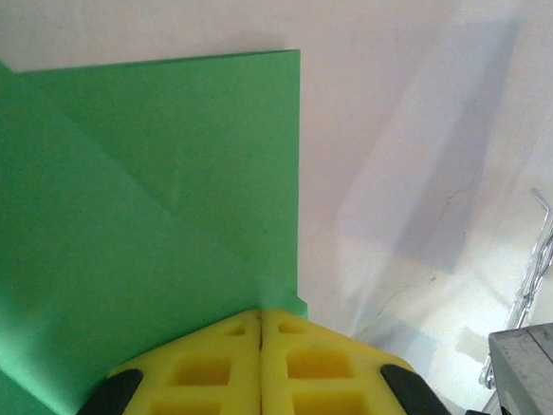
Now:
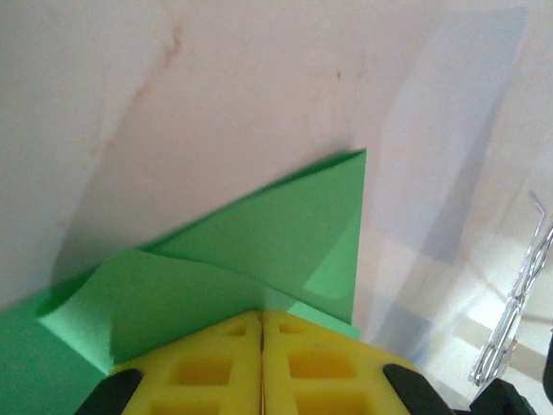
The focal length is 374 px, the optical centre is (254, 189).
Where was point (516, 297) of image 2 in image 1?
[524, 296]
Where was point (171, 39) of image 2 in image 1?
out of view
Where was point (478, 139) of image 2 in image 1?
[493, 73]
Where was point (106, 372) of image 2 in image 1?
on the gripper
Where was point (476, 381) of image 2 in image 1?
[488, 382]
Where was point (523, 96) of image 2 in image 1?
[532, 48]
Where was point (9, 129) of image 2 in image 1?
out of view
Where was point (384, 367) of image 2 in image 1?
on the gripper
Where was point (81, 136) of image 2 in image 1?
out of view
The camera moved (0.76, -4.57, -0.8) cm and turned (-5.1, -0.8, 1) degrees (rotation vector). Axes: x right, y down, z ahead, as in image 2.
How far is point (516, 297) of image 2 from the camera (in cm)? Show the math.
In image 1: (524, 296)
Lens distortion: small
Corrected for the turn = (524, 296) rotated by (5.1, 0.8, -1) degrees = (528, 257)
Disparity in y = 257 - 297 = -40 px
Pixels from centre = 257 - 189 = 68 px
Depth = (focal length * move down - pixels from centre * move ahead) / disparity = (374 * (-4.57) - 68 * (-0.8)) / (-40) = (-1709.18 - (-54.4)) / (-40) = -1654.78 / (-40) = 41.4 cm
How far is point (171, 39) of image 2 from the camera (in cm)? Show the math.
In image 1: out of view, so can't triangulate
Estimated depth: about 5.7 cm
